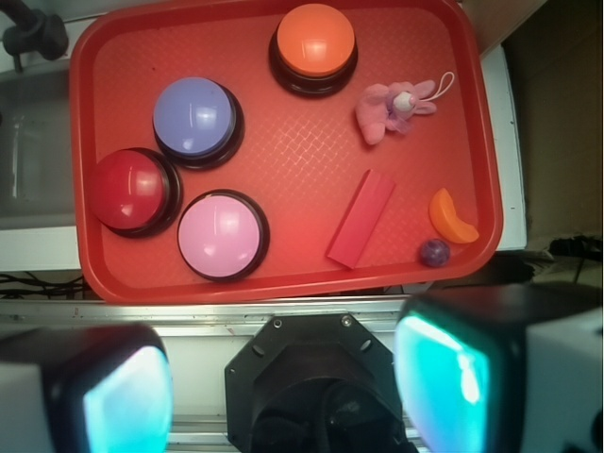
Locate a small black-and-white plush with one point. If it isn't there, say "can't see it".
can't see it
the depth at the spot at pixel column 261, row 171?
Depth: 300 mm.
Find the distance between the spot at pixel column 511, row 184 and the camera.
Roughly 311 mm.
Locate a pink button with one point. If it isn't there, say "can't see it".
column 221, row 237
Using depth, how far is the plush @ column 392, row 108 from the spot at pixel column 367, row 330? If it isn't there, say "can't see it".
roughly 199 mm
